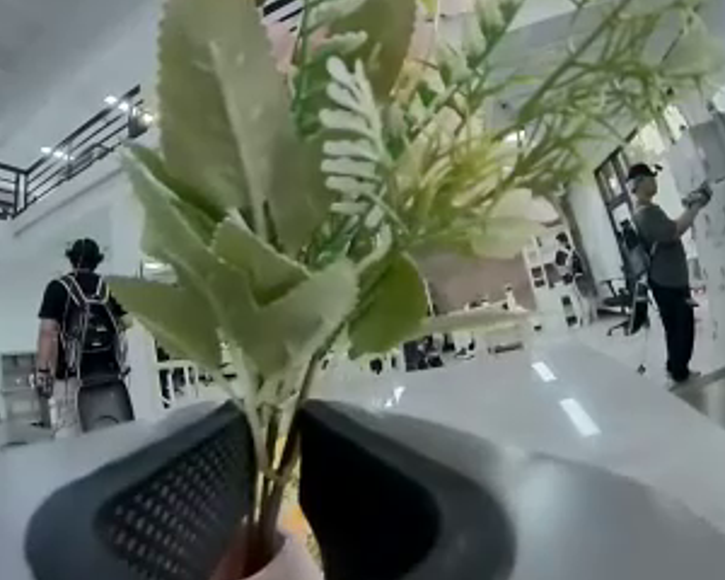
Input: Say whether the point at 557,30 sits closer to the lens than the point at 6,399 does.
Output: Yes
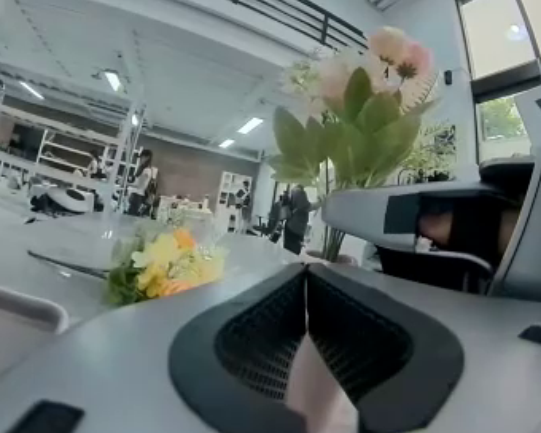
Input: Say whether the point at 260,195 sits closer to the lens than the point at 306,39 does.
Output: No
